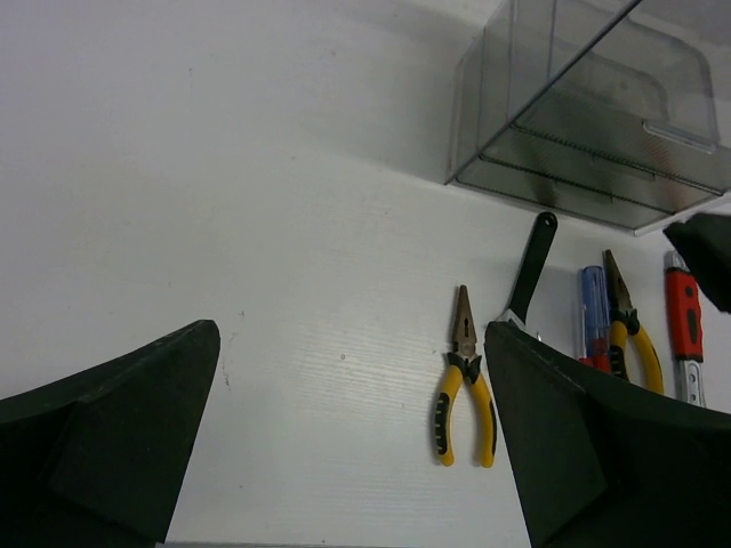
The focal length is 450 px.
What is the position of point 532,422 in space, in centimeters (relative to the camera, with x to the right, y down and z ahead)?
(4.0, 3.5, 10.8)

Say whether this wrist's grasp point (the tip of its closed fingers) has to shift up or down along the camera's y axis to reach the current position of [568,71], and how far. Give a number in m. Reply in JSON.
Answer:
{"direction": "up", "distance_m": 0.176}

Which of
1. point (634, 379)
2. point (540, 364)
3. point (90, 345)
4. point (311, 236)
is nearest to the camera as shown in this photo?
point (540, 364)

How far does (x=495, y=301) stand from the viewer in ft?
1.442

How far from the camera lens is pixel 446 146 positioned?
474mm

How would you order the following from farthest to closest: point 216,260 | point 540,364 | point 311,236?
point 311,236 → point 216,260 → point 540,364

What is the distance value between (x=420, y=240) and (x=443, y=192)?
62 millimetres

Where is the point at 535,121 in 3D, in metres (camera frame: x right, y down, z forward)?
(0.140, -0.133, 0.373)

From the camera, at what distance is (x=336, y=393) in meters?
0.372

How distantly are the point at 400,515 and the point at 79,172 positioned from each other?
0.381 m

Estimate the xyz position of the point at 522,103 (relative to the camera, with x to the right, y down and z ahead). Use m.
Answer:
(0.128, -0.147, 0.369)

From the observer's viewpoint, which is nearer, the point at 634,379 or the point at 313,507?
the point at 313,507

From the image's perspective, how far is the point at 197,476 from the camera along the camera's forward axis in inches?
12.84

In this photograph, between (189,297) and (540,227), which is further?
(540,227)

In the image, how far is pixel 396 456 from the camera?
14.65 inches

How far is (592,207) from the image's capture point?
482mm

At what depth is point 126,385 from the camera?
0.309 ft

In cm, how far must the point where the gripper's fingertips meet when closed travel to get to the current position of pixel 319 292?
24.4

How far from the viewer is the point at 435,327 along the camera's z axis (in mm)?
414

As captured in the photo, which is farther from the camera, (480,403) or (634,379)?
(634,379)

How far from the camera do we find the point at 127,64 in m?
0.395

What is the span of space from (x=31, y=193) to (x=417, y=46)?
0.405 meters

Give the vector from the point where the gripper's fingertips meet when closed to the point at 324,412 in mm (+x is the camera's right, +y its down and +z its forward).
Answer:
(-30, 92, 215)

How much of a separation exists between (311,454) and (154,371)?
273 millimetres

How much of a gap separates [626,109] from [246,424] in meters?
0.389

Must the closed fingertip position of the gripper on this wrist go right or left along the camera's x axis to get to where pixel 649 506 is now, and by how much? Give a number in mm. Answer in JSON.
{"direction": "right", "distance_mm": 48}

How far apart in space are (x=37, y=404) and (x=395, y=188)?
0.389 meters
